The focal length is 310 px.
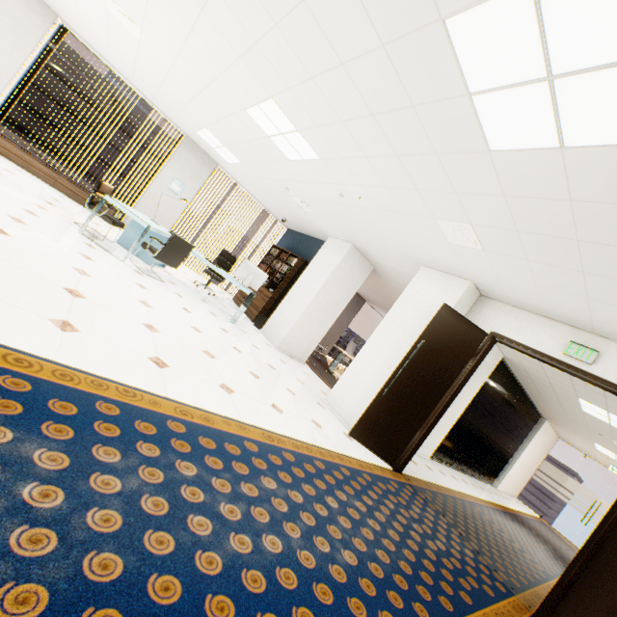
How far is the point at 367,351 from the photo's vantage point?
17.7 ft

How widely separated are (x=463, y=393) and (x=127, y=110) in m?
64.9

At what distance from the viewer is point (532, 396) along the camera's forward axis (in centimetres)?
906

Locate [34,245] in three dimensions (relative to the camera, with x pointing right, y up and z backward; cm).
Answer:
(-290, 67, -326)

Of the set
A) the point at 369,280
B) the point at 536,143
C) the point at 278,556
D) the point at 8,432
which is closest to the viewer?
the point at 8,432

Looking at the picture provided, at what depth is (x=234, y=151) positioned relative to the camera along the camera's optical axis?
675cm

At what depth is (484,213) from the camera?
10.3 ft

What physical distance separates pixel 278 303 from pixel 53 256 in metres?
5.50

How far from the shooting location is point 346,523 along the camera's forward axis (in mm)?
2365

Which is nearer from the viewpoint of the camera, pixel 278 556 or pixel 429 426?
pixel 278 556

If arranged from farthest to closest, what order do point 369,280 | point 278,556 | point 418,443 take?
point 369,280 > point 418,443 > point 278,556

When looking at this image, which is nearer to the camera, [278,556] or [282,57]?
[278,556]

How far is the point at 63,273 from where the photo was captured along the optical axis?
10.2 ft

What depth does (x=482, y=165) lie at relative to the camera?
259 cm

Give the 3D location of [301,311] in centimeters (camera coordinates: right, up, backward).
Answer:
(-17, -8, -717)

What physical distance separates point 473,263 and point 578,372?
1.77 metres

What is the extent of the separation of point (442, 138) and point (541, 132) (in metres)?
0.77

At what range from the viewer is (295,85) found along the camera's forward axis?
327 cm

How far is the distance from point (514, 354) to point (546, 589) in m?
3.91

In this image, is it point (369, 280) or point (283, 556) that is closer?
point (283, 556)

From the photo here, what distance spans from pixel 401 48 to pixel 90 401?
9.91 ft

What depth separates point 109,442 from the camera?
1.58 m

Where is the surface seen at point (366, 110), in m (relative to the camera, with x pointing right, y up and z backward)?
(0.55, 1.87, -2.91)
